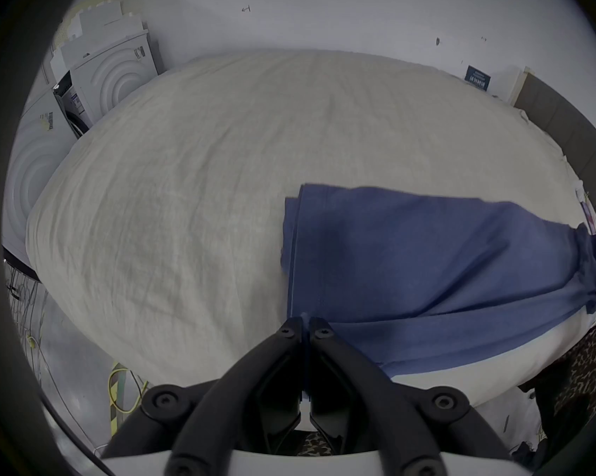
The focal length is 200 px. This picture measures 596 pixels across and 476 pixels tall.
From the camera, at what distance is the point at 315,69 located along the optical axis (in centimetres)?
38.4

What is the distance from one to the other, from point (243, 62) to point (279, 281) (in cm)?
73.2

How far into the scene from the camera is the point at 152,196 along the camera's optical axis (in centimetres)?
19.2

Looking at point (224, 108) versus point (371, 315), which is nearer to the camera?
point (371, 315)

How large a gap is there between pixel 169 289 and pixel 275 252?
9.6cm

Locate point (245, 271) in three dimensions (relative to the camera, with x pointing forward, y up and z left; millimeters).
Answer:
(149, -26, 40)

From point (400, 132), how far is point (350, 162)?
11.7 centimetres

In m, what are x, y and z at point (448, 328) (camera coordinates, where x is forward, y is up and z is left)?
(0.116, -0.072, -0.117)

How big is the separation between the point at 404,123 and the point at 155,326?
399 millimetres

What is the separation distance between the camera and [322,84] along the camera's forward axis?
31.8 centimetres

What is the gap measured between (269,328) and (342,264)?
71 mm

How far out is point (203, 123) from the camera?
26.0cm

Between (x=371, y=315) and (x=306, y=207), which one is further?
(x=306, y=207)

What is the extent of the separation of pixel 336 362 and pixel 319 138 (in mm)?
234

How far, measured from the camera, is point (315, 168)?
0.20 m

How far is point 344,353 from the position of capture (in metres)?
0.07

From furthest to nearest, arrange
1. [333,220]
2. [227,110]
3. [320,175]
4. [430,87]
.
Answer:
[430,87], [227,110], [320,175], [333,220]

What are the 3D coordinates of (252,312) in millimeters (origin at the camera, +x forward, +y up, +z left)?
(134, -53, 33)

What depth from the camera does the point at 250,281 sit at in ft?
0.47

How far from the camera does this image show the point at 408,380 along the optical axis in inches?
4.68

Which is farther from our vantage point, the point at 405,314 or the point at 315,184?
the point at 315,184

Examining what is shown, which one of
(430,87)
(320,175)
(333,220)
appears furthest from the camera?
(430,87)

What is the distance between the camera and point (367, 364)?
63mm
